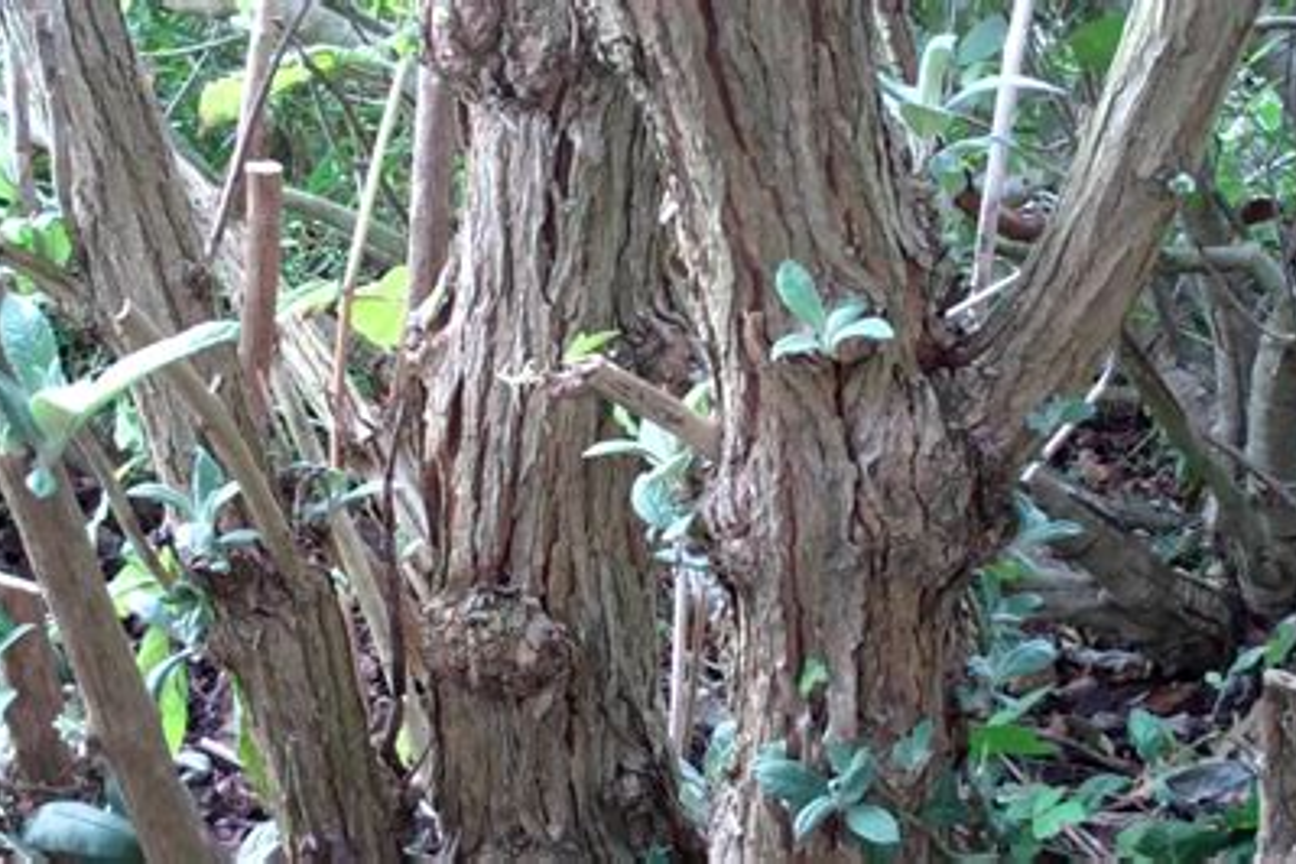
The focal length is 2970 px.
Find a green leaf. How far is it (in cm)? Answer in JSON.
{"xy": [118, 381], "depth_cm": 100.5}
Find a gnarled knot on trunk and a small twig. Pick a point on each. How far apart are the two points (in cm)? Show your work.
Gnarled knot on trunk: at (495, 641), depth ≈ 125.0 cm
Small twig: at (355, 261), depth ≈ 125.9 cm
Offset in the image plane ≈ 17.1 cm
Depth offset = 125.9 - 125.0 = 0.9 cm
Distance = sqrt(offset in the image plane^2 + depth offset^2) = sqrt(17.1^2 + 0.9^2) = 17.1 cm
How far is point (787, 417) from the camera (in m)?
1.096
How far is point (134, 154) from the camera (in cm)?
119.3
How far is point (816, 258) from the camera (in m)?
1.079
